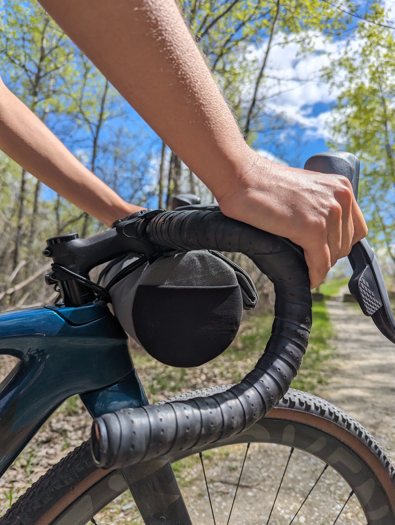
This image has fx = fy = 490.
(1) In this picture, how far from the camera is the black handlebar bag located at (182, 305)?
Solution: 38.3 cm.
